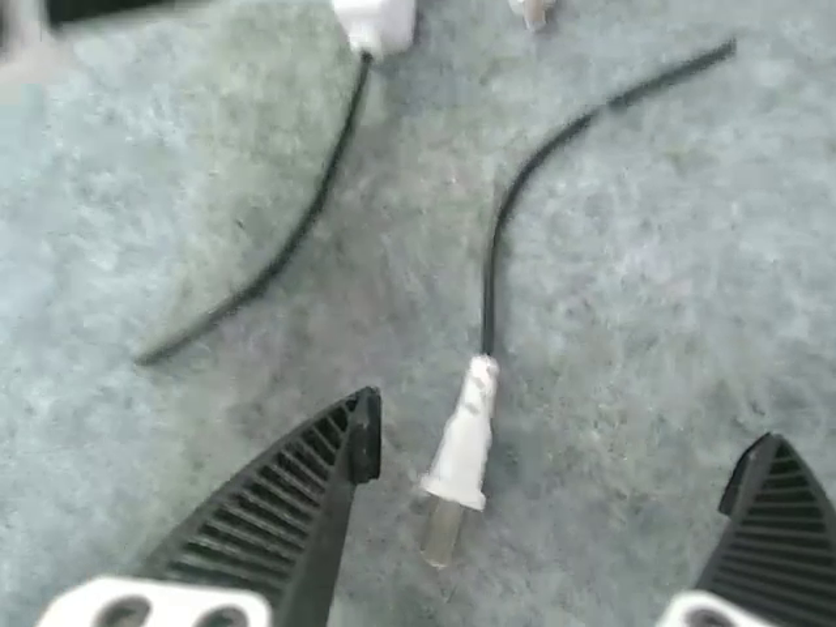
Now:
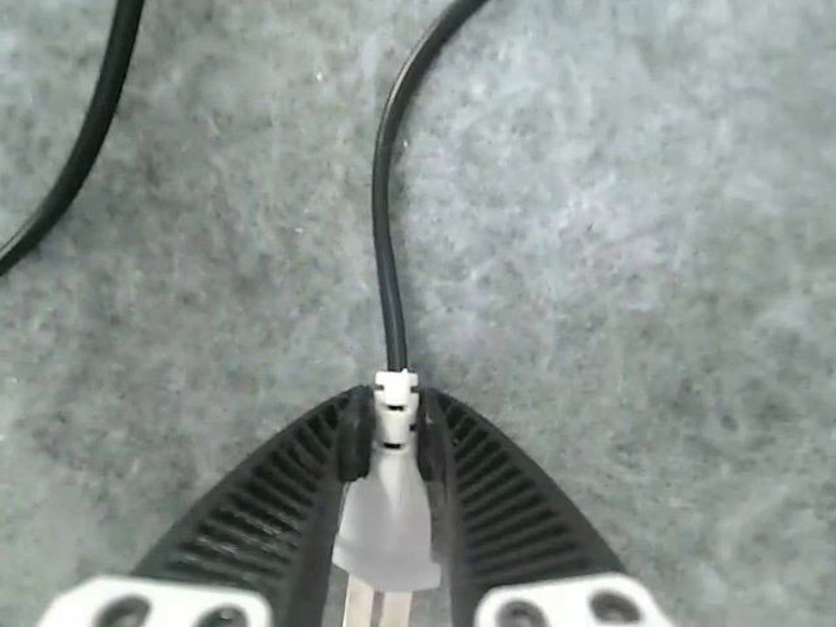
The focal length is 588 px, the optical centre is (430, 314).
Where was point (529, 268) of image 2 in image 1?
[599, 301]
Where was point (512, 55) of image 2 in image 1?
[583, 166]
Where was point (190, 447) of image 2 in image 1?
hidden
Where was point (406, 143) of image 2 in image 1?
[512, 219]
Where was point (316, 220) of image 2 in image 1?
[448, 271]
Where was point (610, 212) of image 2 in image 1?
[656, 263]
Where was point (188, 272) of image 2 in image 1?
[358, 307]
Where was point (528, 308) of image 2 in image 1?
[599, 329]
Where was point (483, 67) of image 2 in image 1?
[565, 174]
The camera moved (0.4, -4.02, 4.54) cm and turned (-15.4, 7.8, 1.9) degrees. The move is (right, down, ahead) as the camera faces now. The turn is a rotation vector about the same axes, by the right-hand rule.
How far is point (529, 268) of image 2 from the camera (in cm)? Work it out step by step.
Match in image 1: (599, 301)
Lens distortion: small
Corrected for the turn = (599, 301) rotated by (15.4, -7.8, -1.9) degrees = (517, 136)
Parallax in y = 136 − 268 = -132 px
Pixels from centre = 136 − 314 = -178 px
Depth = (focal length × move down − pixels from centre × move ahead) ÷ parallax = (588 × (-4.02) − (-178) × 4.54) ÷ (-132) = (-2363.76 − (-808.12)) ÷ (-132) = -1555.64 ÷ (-132) = 11.8 cm
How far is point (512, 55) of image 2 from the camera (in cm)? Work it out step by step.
Match in image 1: (583, 166)
Lens distortion: small
Corrected for the turn = (583, 166) rotated by (15.4, -7.8, -1.9) degrees = (504, -17)
Parallax in y = -17 − 55 = -72 px
Pixels from centre = -17 − 314 = -331 px
Depth = (focal length × move down − pixels from centre × move ahead) ÷ parallax = (588 × (-4.02) − (-331) × 4.54) ÷ (-72) = (-2363.76 − (-1502.74)) ÷ (-72) = -861.02 ÷ (-72) = 12.0 cm
